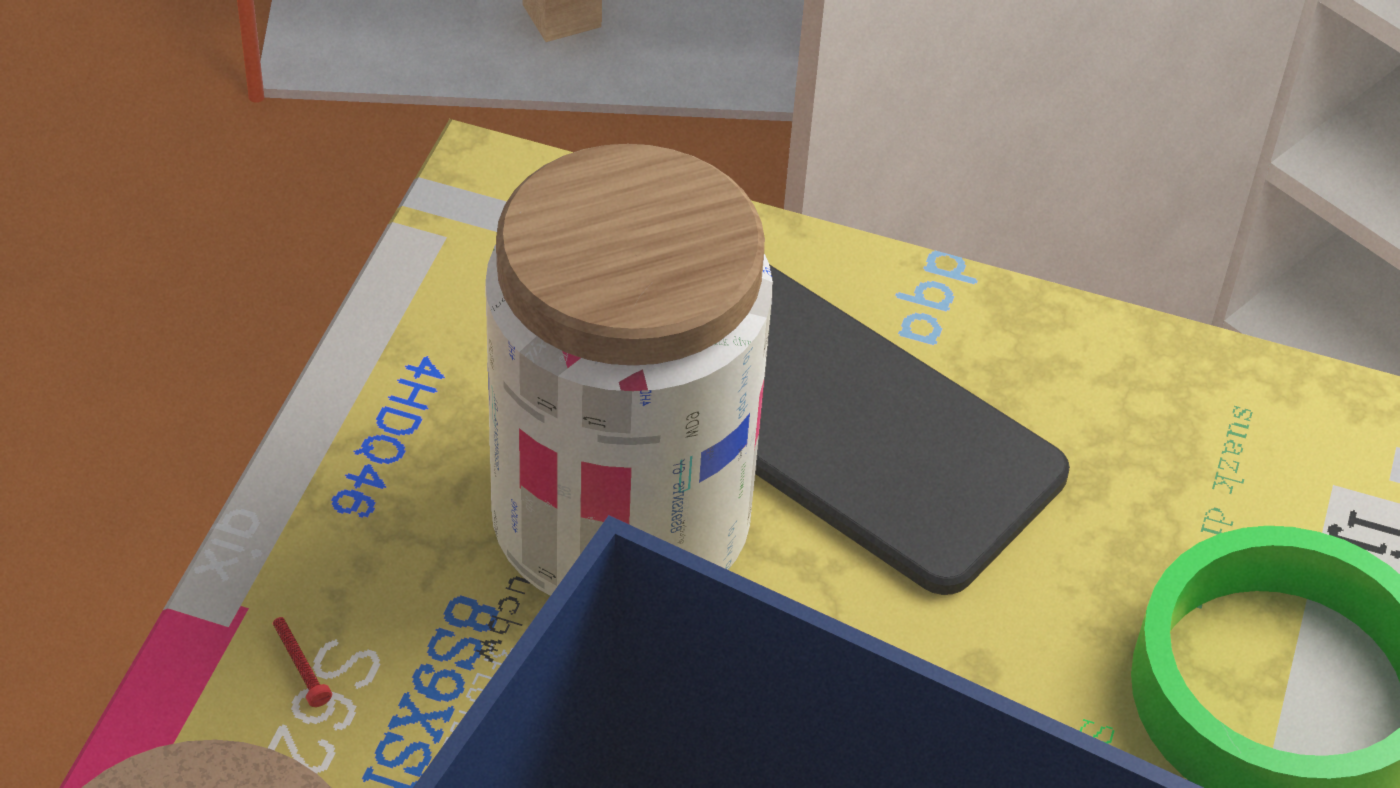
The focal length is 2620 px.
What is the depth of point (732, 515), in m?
0.792
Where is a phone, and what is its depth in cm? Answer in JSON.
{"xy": [893, 446], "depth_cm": 84.5}
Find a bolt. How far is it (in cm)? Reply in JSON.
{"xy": [302, 665], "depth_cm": 78.4}
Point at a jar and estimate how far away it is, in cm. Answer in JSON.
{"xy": [625, 356], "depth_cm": 71.5}
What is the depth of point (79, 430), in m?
1.992
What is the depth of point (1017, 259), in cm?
161.2
